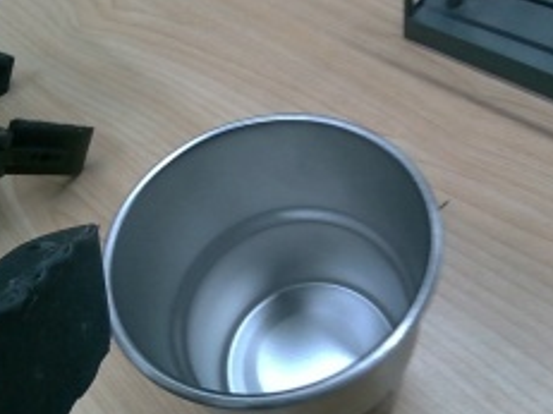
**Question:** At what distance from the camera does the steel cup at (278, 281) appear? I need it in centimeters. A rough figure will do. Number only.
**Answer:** 19

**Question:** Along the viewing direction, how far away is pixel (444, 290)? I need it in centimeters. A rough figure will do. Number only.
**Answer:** 19

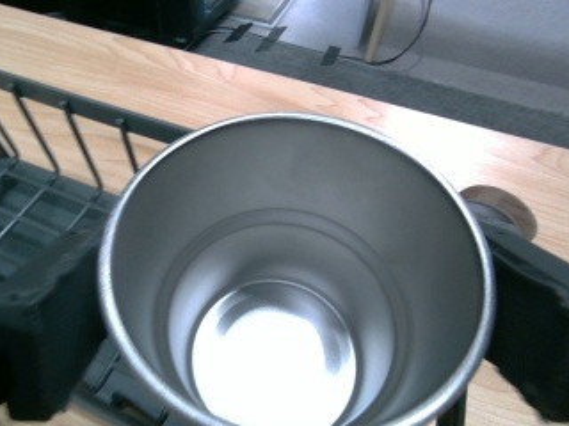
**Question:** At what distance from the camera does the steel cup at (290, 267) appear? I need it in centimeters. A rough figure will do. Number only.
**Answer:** 13

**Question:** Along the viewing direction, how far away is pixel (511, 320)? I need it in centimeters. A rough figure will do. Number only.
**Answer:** 7

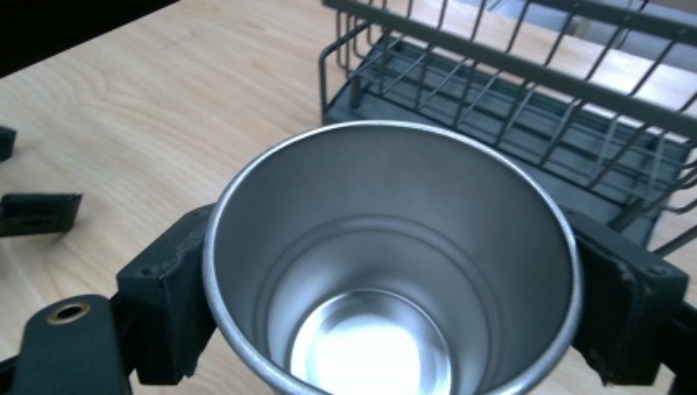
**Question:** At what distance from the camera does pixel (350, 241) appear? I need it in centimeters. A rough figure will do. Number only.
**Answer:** 11

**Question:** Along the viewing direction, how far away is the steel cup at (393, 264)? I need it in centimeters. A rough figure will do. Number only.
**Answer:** 12

